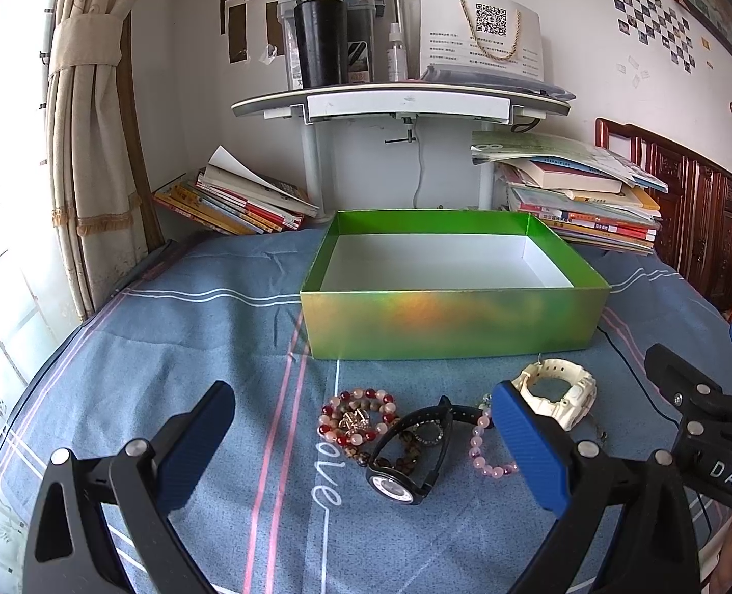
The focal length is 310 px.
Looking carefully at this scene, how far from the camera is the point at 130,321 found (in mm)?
336

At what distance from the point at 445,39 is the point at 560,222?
1.185 ft

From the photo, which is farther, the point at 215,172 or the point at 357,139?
the point at 357,139

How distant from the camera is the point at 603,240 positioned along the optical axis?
424 mm

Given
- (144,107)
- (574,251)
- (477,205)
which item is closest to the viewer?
(574,251)

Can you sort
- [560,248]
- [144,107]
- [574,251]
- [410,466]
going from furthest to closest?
[144,107]
[560,248]
[574,251]
[410,466]

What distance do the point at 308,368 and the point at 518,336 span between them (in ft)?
0.610

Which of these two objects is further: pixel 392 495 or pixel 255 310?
pixel 255 310

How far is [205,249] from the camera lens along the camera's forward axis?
0.511m

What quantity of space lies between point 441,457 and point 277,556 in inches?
4.69

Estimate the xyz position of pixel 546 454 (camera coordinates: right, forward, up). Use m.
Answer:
(0.047, 0.064, -0.041)

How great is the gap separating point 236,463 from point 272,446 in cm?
3.0

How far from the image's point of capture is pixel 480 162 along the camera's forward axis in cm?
38.1

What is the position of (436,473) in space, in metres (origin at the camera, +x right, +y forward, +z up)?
(0.043, 0.164, -0.106)

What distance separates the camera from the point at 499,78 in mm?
320

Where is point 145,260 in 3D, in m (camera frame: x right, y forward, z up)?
(-0.391, 0.454, 0.063)

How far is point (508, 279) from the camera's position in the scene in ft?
1.210

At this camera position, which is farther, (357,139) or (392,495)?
(357,139)

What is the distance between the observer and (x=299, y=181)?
0.634 meters

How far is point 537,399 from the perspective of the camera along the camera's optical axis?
0.185 meters

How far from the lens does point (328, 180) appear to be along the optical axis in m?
0.639

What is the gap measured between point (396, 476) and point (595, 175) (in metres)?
0.492

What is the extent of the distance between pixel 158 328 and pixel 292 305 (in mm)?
177
